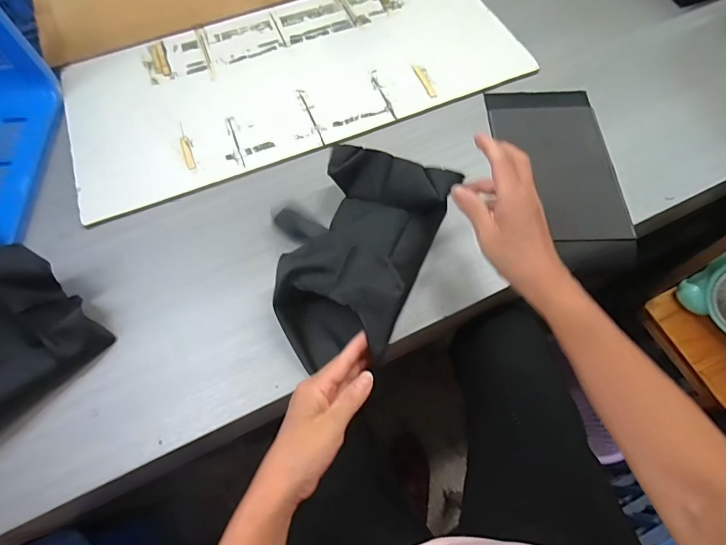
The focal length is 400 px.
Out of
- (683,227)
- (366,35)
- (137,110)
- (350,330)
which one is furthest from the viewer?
(683,227)

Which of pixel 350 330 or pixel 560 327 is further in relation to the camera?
pixel 350 330

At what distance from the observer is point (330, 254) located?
0.429 metres

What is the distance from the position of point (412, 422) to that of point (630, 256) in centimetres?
74.0

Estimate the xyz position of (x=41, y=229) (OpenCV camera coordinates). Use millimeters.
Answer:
(-408, -55, 493)

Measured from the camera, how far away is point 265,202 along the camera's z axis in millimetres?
501

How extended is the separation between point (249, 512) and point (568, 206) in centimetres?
52.2

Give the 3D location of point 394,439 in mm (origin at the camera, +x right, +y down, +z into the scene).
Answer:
(82, 438, 1045)

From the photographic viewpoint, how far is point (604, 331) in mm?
338

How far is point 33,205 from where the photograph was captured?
50.7 centimetres

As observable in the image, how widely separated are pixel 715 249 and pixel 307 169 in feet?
2.110

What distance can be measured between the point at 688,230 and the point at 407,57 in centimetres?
82.7

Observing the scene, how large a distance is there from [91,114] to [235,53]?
234mm

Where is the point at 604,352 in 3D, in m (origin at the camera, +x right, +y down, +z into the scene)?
(0.199, 0.066, 0.333)

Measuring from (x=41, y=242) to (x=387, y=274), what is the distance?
1.427ft

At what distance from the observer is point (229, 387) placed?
43.2 cm

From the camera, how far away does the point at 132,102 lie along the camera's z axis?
0.582 m

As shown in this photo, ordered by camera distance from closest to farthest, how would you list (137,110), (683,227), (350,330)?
(350,330)
(137,110)
(683,227)

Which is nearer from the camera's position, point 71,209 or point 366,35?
point 71,209

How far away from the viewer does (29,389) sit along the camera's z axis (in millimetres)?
401

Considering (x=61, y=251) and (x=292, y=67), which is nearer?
(x=61, y=251)

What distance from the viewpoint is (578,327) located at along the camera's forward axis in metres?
0.339

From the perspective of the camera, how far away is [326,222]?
489 mm
